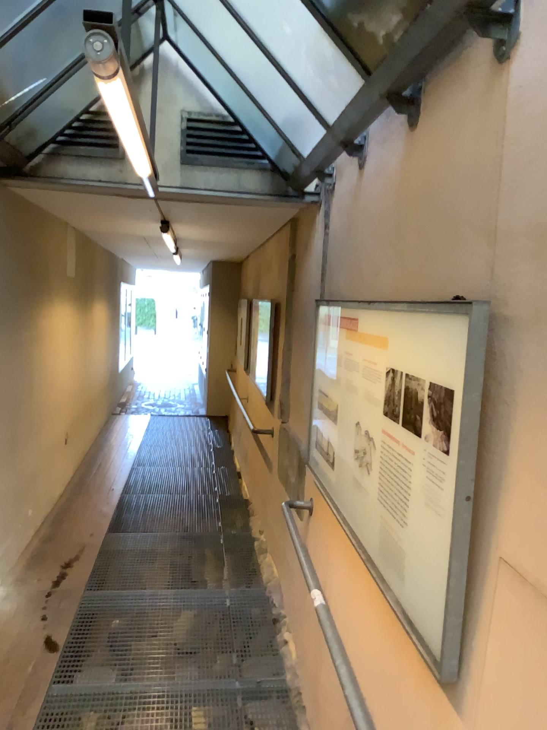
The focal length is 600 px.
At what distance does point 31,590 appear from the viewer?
12.7 ft

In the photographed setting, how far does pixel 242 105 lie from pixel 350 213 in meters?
1.02

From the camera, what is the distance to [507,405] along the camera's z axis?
4.27ft

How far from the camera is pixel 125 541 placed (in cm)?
468

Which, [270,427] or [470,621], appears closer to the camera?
[470,621]

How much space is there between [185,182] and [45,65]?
1.14m

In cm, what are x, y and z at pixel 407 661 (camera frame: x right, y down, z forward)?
(37, 83, 167)

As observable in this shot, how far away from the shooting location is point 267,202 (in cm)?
380

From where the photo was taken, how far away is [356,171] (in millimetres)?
2584

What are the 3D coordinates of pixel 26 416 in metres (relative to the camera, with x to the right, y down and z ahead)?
(-1.79, 0.39, 4.34)

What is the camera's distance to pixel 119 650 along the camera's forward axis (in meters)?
3.32

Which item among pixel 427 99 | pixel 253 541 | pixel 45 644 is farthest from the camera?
pixel 253 541

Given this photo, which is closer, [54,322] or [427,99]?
[427,99]

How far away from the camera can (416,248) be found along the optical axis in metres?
1.90

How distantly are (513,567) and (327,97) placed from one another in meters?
1.76

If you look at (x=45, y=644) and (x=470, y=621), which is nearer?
(x=470, y=621)

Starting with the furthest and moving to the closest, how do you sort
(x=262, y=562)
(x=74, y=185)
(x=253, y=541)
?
1. (x=253, y=541)
2. (x=262, y=562)
3. (x=74, y=185)

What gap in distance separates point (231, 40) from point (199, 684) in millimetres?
3136

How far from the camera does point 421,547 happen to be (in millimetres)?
1586

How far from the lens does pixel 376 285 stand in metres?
2.30

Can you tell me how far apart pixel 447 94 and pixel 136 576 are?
3.64m

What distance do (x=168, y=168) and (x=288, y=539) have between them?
2.50 m

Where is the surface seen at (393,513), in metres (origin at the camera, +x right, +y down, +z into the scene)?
(0.36, 0.46, 1.83)
